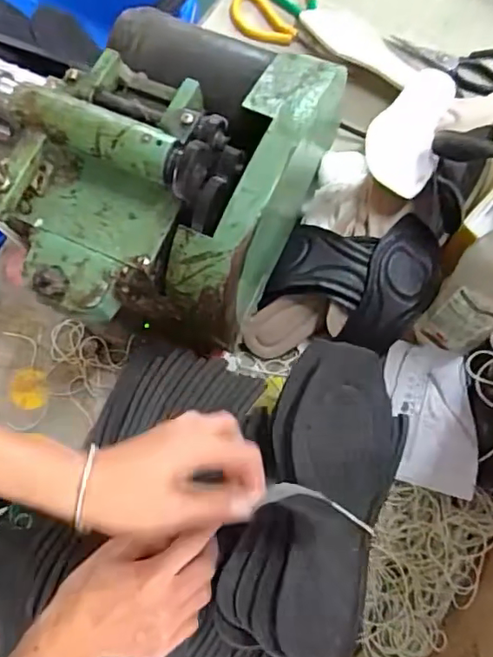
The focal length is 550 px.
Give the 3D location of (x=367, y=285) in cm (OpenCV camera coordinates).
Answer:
(11.8, -4.0, 55.0)

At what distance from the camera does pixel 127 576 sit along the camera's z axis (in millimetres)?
377

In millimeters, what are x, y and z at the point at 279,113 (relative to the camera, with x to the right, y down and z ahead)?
(25, -168, 451)

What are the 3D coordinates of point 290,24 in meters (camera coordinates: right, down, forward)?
(0.057, -0.398, 0.764)

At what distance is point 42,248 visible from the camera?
16.62 inches

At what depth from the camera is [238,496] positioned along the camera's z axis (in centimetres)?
35.0

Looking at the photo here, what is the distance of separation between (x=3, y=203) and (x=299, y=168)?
285 mm

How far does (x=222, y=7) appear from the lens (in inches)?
29.91

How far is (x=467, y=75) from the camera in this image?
72.4cm

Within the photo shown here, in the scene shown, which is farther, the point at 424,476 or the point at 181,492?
the point at 424,476

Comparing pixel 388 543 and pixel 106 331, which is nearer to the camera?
pixel 388 543

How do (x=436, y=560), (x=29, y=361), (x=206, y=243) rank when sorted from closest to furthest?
(x=206, y=243)
(x=436, y=560)
(x=29, y=361)

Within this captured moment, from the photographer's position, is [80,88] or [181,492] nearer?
[181,492]

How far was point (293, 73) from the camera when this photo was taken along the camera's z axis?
47.5 cm

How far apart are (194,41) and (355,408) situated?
35.2 centimetres

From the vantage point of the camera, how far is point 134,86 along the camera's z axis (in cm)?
46.2

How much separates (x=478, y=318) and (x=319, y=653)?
0.311 meters

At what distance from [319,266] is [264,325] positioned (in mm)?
88

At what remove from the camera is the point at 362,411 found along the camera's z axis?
18.52 inches

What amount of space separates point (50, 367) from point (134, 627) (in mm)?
326

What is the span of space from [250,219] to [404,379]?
0.855 feet

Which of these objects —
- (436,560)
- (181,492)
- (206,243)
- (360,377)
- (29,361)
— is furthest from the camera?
(29,361)

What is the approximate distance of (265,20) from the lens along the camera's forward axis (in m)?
0.767
